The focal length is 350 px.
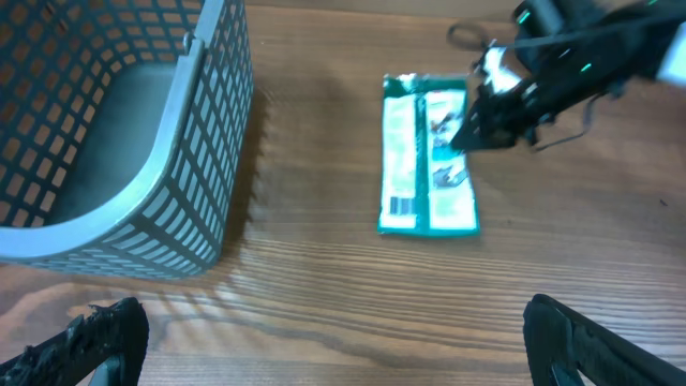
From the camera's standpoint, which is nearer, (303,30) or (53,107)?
(53,107)

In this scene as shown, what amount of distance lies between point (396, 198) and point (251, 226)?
209 millimetres

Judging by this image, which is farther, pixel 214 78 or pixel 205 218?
pixel 205 218

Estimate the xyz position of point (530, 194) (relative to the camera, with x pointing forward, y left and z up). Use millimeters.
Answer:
(532, -286, -1)

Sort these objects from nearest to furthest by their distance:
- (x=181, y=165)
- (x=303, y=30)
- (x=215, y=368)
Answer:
(x=181, y=165) → (x=215, y=368) → (x=303, y=30)

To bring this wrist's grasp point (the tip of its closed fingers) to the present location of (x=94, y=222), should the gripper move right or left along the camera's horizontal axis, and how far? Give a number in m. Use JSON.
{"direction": "left", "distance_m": 0.138}

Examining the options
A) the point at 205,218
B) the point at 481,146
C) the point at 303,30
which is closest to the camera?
the point at 205,218

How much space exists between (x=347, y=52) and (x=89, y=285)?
557 mm

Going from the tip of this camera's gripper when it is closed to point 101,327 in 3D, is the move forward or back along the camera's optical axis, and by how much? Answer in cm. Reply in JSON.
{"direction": "back", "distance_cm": 2.4}

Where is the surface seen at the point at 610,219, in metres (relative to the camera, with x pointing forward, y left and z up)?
(0.518, -0.401, -0.038)

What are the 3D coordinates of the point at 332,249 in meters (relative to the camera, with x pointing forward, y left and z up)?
(0.484, 0.015, -0.077)

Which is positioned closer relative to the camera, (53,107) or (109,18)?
(53,107)

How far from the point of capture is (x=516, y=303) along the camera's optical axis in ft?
1.502

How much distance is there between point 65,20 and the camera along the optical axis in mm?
474

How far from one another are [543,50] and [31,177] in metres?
0.627

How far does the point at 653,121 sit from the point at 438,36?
1.337 ft

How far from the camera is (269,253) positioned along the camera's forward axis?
1.570 feet

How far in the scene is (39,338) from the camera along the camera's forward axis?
426 millimetres

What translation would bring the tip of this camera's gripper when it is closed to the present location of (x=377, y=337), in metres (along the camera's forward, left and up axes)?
(0.340, -0.044, -0.146)

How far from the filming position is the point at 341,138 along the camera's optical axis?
568 mm

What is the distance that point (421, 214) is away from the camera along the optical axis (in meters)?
0.480

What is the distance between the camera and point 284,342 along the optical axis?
1.409 ft

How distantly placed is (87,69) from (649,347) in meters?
0.875

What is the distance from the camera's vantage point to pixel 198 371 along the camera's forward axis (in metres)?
0.413

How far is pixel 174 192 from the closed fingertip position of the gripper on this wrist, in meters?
0.223

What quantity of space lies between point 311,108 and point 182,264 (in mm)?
334

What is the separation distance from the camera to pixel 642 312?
0.458 m
